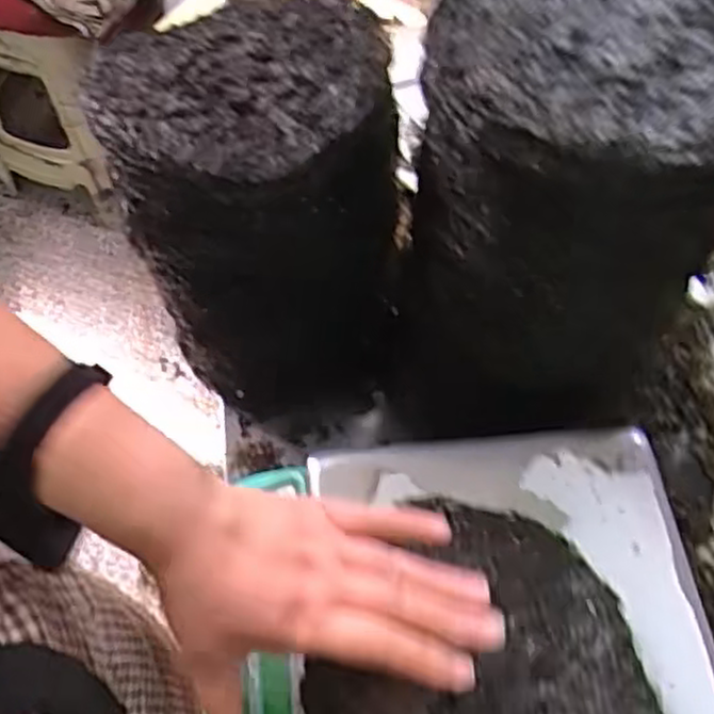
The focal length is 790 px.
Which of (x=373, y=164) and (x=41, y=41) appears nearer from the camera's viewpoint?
(x=373, y=164)

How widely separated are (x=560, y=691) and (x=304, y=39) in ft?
1.388

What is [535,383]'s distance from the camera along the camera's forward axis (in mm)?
628

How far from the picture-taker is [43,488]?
39.1 centimetres

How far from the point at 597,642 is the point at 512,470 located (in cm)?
10.8

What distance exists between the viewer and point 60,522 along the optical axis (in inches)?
16.30

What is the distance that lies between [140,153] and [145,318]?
3.412 ft

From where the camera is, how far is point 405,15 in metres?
1.010

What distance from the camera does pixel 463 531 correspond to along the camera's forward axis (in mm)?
498

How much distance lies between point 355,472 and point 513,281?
16.3cm

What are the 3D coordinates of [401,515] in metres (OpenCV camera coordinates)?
(0.024, 0.088, 0.462)

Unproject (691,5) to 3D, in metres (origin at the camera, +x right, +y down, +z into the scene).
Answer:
(0.190, -0.200, 0.441)

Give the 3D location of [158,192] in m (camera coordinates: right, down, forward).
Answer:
(-0.124, -0.102, 0.474)

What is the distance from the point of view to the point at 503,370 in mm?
630

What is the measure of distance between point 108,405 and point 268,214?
0.496 ft

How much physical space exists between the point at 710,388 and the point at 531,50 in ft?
1.507

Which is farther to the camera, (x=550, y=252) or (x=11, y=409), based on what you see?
(x=550, y=252)

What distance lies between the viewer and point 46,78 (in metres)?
1.241

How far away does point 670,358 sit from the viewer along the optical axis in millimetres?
788

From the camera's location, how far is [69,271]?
4.936 feet

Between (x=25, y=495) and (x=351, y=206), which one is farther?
(x=351, y=206)

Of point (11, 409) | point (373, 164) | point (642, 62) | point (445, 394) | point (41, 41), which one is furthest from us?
point (41, 41)

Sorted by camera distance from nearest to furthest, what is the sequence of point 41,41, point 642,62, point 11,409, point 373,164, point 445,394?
point 11,409 → point 642,62 → point 373,164 → point 445,394 → point 41,41
